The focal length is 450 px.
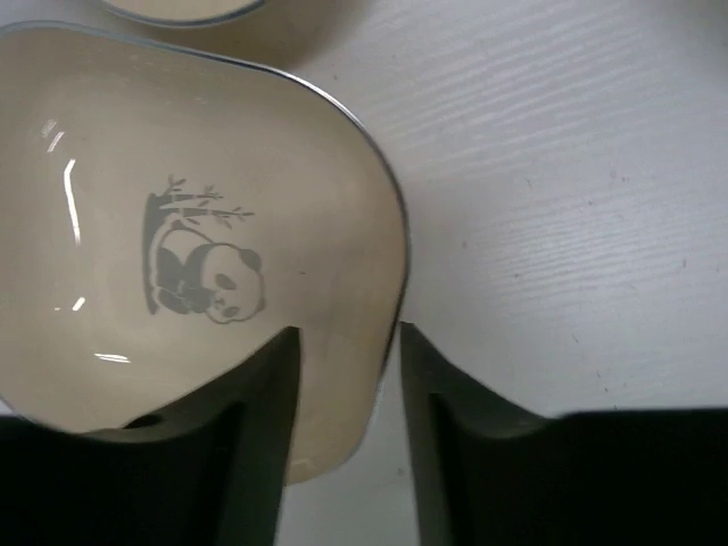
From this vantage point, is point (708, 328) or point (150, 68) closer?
point (150, 68)

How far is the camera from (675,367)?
0.167m

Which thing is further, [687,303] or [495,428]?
[687,303]

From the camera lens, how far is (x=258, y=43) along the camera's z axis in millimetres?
139

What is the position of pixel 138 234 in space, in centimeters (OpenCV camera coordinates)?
(-7.9, -1.4, 15.4)

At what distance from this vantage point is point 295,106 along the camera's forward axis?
139 mm

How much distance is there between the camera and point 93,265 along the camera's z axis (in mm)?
157

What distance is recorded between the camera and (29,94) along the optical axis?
0.430ft

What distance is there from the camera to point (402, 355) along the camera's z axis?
0.424 feet

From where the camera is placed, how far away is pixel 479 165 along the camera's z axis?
0.480 feet

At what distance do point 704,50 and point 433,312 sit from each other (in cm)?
11.4

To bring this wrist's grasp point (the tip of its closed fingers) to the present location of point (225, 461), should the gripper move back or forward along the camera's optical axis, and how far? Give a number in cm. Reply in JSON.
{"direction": "back", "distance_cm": 8.0}

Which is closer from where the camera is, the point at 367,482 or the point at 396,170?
the point at 396,170

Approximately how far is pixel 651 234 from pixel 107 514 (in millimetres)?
164

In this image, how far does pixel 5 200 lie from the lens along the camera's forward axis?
0.139 metres

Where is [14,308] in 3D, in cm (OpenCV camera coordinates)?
(-11.6, 1.1, 14.6)

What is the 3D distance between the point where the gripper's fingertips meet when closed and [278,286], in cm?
3.4

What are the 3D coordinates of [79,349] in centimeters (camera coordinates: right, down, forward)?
(-10.2, 2.6, 15.8)

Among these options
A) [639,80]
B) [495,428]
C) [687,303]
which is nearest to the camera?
[495,428]

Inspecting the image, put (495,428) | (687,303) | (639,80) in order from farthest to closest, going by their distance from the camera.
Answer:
(687,303) → (639,80) → (495,428)

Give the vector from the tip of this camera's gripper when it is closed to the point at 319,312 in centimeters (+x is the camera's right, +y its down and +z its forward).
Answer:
(-1.2, -0.6, 1.6)

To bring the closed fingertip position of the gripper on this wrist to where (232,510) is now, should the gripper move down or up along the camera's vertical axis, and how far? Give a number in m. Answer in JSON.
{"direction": "down", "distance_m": 0.019}

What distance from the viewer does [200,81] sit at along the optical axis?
137 mm

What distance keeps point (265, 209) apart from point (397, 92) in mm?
57

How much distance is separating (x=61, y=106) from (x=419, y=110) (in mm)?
110
